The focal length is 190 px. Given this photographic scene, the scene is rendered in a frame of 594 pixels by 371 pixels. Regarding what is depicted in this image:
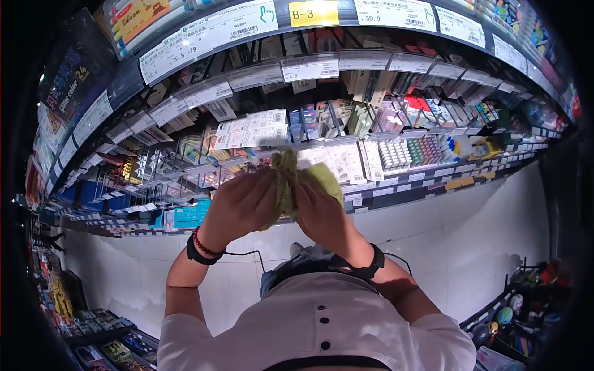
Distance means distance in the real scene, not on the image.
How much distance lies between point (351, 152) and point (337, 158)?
61 mm

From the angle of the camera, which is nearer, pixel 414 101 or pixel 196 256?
pixel 196 256

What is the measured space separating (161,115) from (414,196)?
4.720 feet

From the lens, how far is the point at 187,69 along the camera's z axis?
33.2cm

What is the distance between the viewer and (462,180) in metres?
1.183

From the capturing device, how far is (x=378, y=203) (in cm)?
123.0

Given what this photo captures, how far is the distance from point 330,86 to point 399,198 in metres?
0.963

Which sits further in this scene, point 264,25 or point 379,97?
point 379,97

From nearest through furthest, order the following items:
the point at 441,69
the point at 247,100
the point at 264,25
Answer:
the point at 264,25 < the point at 441,69 < the point at 247,100

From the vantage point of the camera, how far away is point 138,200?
76.3 cm

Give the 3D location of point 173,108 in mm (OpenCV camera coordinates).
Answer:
(-213, -127, 240)

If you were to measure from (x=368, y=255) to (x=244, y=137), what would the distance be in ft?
1.331

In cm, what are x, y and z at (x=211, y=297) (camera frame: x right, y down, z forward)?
(-70.2, 86.1, 115.9)

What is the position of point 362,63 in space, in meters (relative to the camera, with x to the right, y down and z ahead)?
(0.089, -0.180, 0.228)

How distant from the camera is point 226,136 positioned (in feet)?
1.607

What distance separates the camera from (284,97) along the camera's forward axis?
57.4 cm

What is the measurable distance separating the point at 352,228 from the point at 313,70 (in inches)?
9.71

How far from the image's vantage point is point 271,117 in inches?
19.11

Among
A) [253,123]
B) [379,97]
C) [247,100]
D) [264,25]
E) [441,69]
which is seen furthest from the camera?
[247,100]

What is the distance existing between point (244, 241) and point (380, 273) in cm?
127.1

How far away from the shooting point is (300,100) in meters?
0.545

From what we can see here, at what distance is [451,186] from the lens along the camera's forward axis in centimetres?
117.4
